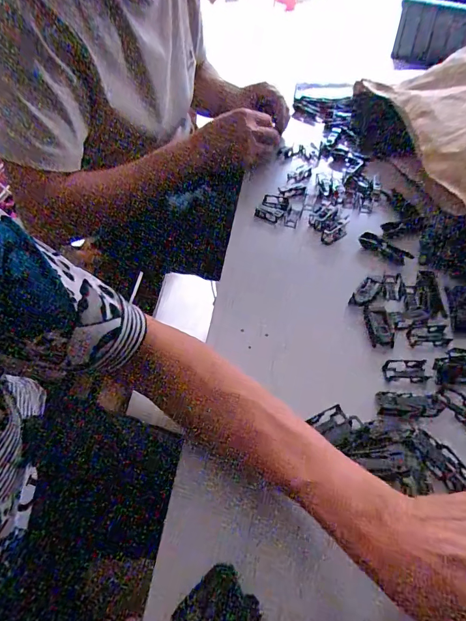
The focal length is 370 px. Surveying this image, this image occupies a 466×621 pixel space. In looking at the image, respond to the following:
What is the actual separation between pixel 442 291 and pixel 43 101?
532 millimetres

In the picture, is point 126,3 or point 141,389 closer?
point 141,389

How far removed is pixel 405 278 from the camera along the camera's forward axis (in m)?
0.435

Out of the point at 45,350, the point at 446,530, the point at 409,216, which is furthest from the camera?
the point at 409,216

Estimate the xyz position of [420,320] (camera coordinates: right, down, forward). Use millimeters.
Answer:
(197, 11, 393)

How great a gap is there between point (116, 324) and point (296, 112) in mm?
668

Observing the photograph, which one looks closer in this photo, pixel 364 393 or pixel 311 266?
pixel 364 393

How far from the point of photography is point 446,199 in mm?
472

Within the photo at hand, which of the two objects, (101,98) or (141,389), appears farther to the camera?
(101,98)

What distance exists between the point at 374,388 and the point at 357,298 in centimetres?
11.3

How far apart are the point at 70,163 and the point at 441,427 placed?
52.0 centimetres

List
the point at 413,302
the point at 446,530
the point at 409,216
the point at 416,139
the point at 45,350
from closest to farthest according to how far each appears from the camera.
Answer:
1. the point at 446,530
2. the point at 45,350
3. the point at 413,302
4. the point at 409,216
5. the point at 416,139

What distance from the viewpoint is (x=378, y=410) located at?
33.2cm

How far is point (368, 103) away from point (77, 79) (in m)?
0.494

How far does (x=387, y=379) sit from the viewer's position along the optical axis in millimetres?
359

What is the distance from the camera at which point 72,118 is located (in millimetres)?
496

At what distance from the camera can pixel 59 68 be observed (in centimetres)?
47.4

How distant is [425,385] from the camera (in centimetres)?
35.2

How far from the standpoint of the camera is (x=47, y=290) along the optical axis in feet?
0.798

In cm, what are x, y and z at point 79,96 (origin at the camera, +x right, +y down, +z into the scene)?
(-20.6, -28.8, 50.4)

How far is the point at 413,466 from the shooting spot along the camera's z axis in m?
0.301

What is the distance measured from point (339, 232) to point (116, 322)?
0.333 metres

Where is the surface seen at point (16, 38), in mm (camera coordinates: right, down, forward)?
(-252, -316, 436)
